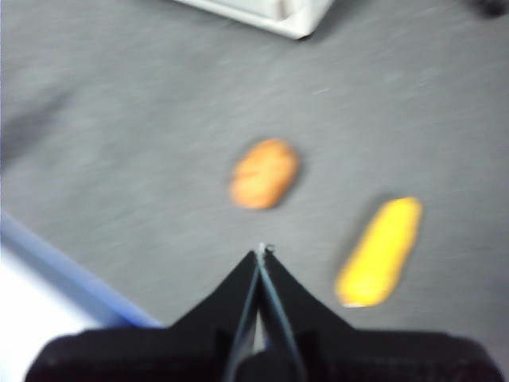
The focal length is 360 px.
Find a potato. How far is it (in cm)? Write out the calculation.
Position in the image: (266, 172)
Endpoints: (242, 157), (285, 192)
Size in the image = sqrt((285 - 242)**2 + (192 - 157)**2) = 55 px
True size ~ 6.6 cm
Distance = focal length * true size / size in the image = 360 * 6.6 / 55 = 43.2 cm
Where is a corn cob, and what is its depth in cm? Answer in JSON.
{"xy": [381, 251], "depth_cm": 37.1}
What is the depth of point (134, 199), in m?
0.472
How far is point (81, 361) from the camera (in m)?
0.052
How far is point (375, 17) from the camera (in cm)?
57.6
